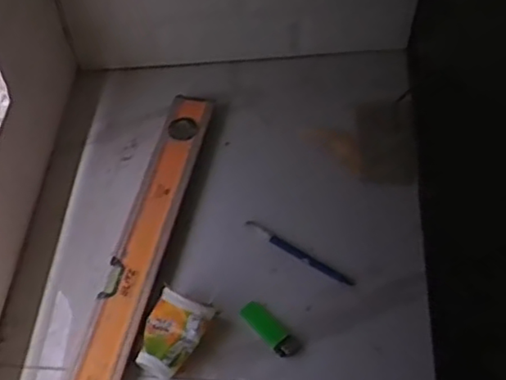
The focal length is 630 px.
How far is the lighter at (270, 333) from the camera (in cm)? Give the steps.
Edge pixels: (245, 304), (295, 354)
Physical size parallel to the image plane ≈ 8.1 cm
Size in the image = √((295 − 245)² + (354 − 304)²) = 71 px
Depth = focal length × physical size / size in the image = 630 × 8.1 / 71 = 71.9 cm
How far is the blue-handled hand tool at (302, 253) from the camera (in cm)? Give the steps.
Edge pixels: (246, 221), (352, 286)
Physical size parallel to the image plane ≈ 15.2 cm
Size in the image = √((352 − 246)² + (286 − 221)²) = 124 px
Depth = focal length × physical size / size in the image = 630 × 15.2 / 124 = 77.2 cm
